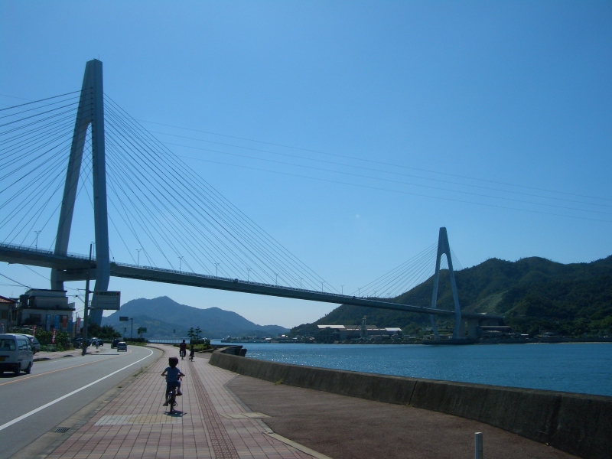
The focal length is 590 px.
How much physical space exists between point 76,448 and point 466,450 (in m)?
5.08

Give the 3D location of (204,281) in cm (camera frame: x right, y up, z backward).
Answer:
(-1131, -585, -6600)

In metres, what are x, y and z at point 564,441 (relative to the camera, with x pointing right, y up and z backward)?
(3.17, -2.59, -7.25)

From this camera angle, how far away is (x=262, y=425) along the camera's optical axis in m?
9.51

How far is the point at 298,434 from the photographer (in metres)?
8.71

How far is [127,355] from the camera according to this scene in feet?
152

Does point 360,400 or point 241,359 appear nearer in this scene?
point 360,400

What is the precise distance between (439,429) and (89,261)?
179 ft

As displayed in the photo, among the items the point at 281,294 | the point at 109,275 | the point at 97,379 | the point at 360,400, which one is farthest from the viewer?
the point at 281,294

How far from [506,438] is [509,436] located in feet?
0.44

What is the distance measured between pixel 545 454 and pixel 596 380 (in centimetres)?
3314

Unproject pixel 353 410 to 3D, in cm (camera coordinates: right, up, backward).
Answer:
(88, -333, -1091)

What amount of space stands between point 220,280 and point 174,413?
183ft

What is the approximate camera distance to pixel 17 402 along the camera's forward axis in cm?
1342

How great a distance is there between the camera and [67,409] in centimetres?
1216

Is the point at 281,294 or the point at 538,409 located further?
the point at 281,294

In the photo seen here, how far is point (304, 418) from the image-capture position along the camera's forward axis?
404 inches

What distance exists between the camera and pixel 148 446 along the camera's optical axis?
7.97m

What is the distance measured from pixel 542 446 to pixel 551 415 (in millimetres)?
422

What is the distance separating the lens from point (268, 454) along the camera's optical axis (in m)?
7.36

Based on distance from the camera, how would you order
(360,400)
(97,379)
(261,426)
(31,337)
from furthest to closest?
1. (31,337)
2. (97,379)
3. (360,400)
4. (261,426)

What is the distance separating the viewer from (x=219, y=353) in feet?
106
